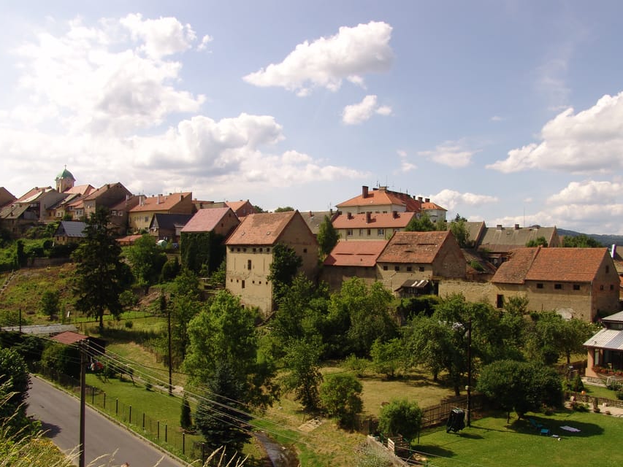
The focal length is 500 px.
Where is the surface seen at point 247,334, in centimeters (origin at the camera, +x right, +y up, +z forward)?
(-393, -618, 3070)

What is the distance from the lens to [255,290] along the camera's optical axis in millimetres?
54546

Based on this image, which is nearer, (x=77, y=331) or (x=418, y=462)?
(x=418, y=462)

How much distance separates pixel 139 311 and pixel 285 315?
23458 millimetres

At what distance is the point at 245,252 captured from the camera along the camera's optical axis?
184ft

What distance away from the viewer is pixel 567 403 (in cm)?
2849

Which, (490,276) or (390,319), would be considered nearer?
(390,319)

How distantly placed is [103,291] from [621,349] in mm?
44277

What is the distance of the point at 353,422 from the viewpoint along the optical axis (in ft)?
92.2

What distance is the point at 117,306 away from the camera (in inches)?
1993

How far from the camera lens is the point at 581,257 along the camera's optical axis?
1635 inches

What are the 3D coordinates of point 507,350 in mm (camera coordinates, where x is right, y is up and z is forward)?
(12341, -7396, 31817)

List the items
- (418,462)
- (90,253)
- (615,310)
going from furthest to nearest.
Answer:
(90,253)
(615,310)
(418,462)

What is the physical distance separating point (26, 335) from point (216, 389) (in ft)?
79.3

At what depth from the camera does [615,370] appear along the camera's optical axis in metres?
32.2

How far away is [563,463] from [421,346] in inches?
514

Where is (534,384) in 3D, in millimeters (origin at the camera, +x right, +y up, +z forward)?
(11550, -7799, 26092)

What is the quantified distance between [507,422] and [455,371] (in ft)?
17.1

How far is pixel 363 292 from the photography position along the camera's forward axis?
44.1 meters

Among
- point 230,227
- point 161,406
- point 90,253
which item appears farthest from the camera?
point 230,227

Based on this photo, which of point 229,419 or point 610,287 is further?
point 610,287

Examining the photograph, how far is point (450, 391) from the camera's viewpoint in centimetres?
3260

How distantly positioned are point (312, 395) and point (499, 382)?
11.4m
